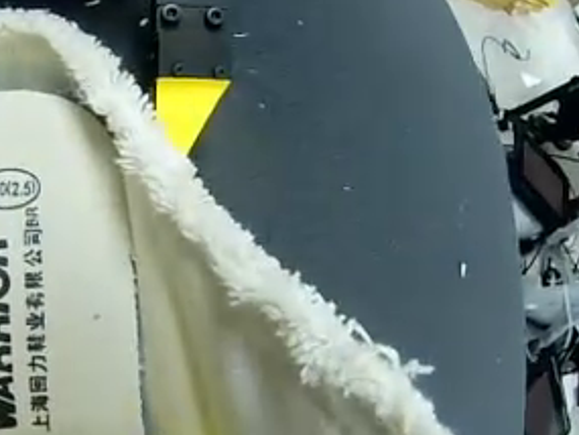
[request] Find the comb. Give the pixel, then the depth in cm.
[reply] Not in the image.
